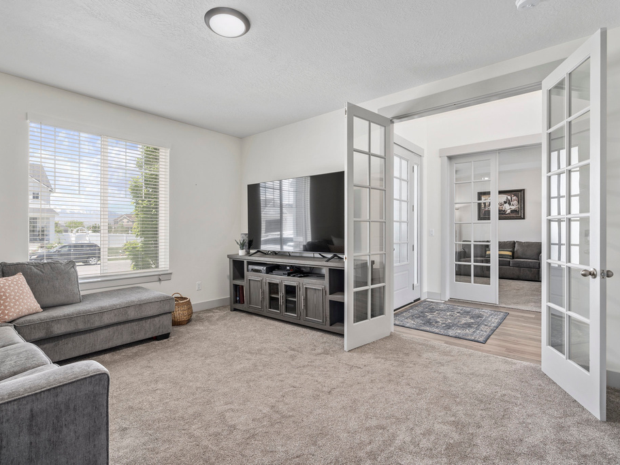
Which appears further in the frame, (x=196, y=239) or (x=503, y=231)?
(x=503, y=231)

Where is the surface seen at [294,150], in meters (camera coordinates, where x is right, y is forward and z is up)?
(-0.22, 4.45, 1.11)

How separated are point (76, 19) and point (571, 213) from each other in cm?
358

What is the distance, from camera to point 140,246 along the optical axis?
390 centimetres

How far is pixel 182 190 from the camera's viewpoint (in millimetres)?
4270

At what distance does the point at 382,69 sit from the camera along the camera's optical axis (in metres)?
2.99

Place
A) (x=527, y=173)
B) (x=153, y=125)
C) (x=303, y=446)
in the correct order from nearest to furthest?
(x=303, y=446)
(x=153, y=125)
(x=527, y=173)

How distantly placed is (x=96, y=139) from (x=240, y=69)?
6.20 ft

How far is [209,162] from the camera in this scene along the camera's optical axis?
4.63 metres

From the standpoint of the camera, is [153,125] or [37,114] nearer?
[37,114]

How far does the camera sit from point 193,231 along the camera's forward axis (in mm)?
4405

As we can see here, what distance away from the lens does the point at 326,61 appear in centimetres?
282

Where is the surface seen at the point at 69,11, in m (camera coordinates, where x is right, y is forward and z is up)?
(-1.58, 2.10, 1.44)

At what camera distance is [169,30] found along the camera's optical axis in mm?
2317

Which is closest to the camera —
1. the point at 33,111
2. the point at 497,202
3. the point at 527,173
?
the point at 33,111

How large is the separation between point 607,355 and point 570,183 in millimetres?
1273

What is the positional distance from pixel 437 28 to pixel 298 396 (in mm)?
2758

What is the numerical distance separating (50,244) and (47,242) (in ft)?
0.09

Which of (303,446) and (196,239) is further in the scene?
(196,239)

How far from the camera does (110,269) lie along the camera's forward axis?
12.0 feet

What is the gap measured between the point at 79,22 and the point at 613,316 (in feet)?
13.9

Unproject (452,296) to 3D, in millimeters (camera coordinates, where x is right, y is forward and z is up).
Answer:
(2173, 5027, -975)

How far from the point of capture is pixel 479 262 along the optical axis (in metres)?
4.85
